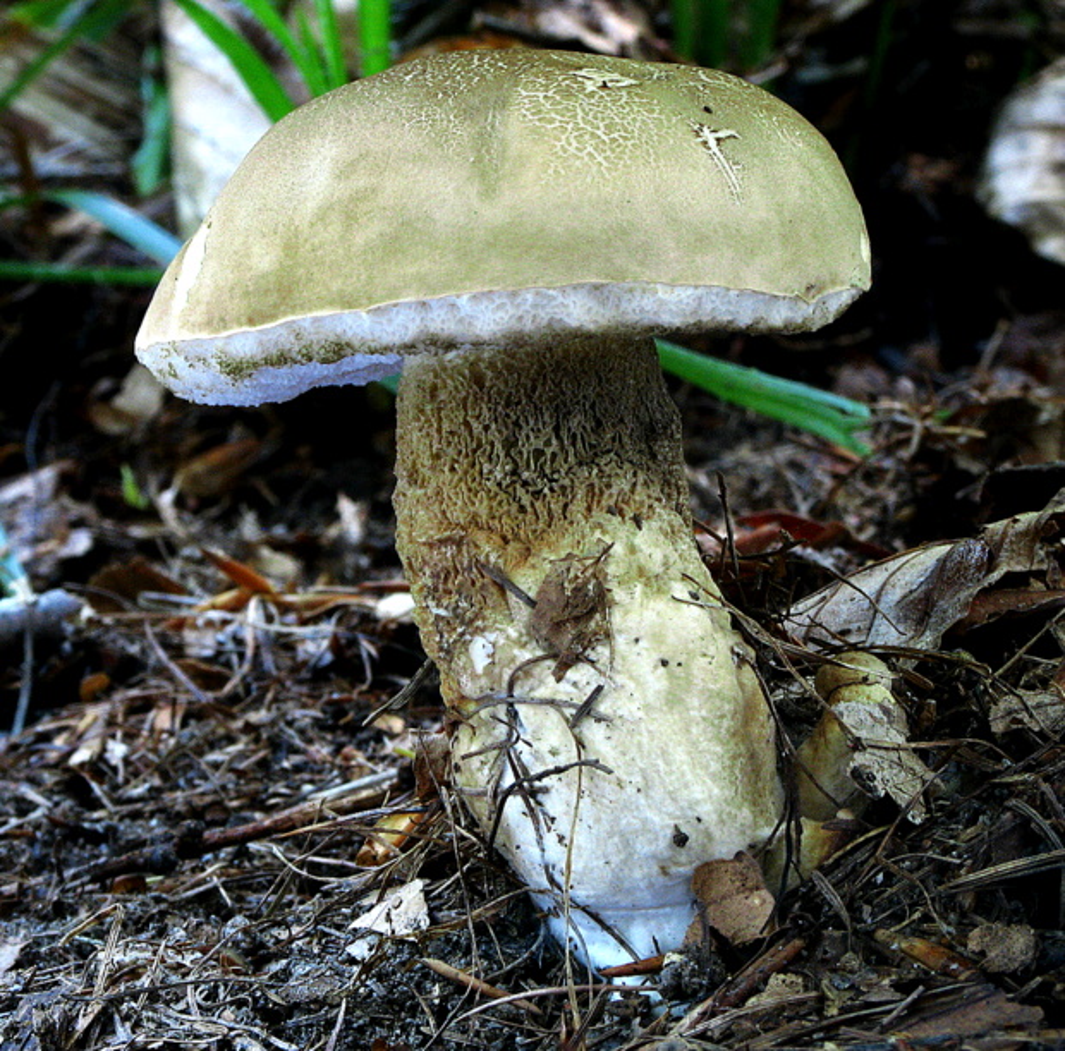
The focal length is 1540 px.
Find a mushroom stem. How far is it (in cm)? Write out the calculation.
Location: (581, 636)
Edges: (499, 347), (663, 950)
Size in pixels = sqrt((663 - 499)^2 + (950 - 347)^2) = 625 px
True size ≈ 8.9 cm
Depth = focal length * true size / size in pixels = 1540 * 8.9 / 625 = 21.9 cm
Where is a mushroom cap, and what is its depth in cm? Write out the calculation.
Location: (504, 224)
Edges: (164, 280), (839, 172)
Size in pixels = sqrt((839 - 164)^2 + (280 - 172)^2) = 684 px
True size ≈ 8.6 cm
Depth = focal length * true size / size in pixels = 1540 * 8.6 / 684 = 19.4 cm
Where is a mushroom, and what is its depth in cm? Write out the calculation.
Location: (543, 421)
Edges: (461, 57), (653, 950)
Size in pixels = sqrt((653 - 461)^2 + (950 - 57)^2) = 913 px
True size ≈ 12.5 cm
Depth = focal length * true size / size in pixels = 1540 * 12.5 / 913 = 21.1 cm
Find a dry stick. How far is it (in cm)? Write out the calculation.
Location: (241, 833)
Edges: (76, 878), (395, 782)
Size in pixels = sqrt((395 - 76)^2 + (878 - 782)^2) = 333 px
True size ≈ 5.7 cm
Depth = focal length * true size / size in pixels = 1540 * 5.7 / 333 = 26.4 cm
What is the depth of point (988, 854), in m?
0.207
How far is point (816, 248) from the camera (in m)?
0.199
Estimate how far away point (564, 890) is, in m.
0.218
